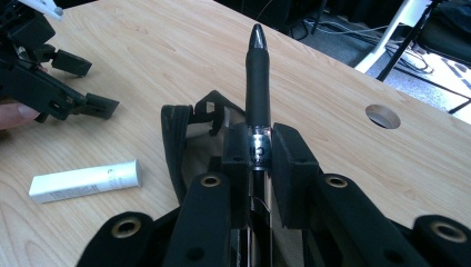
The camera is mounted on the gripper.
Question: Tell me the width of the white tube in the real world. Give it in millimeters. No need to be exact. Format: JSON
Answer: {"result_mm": 23}

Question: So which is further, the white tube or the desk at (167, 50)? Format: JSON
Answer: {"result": "desk"}

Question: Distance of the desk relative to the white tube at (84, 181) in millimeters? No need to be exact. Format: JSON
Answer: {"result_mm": 255}

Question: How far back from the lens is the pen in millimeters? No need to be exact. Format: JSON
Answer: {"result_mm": 119}

